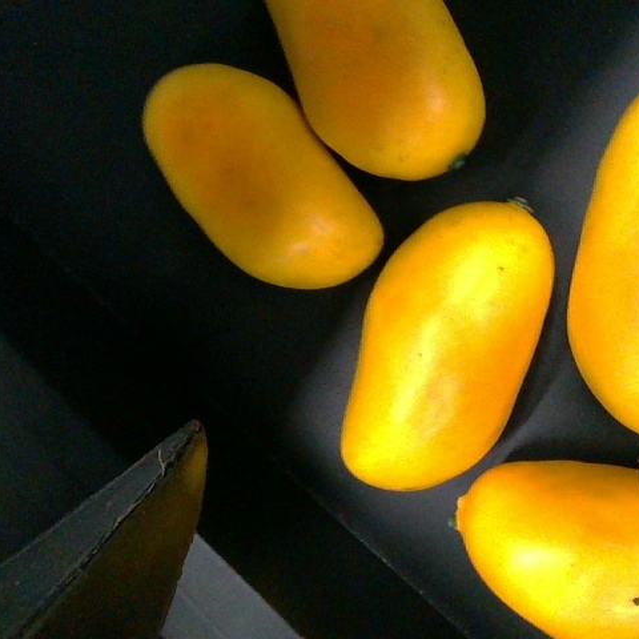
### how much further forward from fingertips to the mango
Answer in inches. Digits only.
3.0

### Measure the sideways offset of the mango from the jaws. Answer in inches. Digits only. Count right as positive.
0.6

